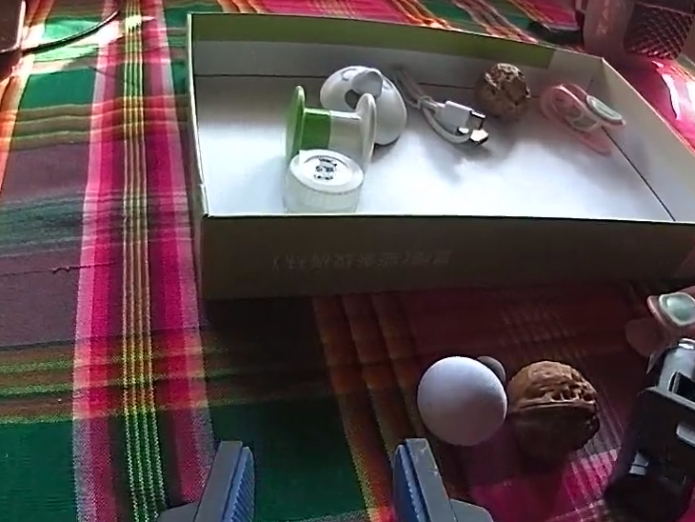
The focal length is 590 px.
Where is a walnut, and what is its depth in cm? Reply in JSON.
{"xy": [550, 402], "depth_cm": 15.2}
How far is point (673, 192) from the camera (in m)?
0.261
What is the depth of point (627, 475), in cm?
14.9
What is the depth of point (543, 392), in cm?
15.5
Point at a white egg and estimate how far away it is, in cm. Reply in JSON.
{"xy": [461, 398], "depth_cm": 15.1}
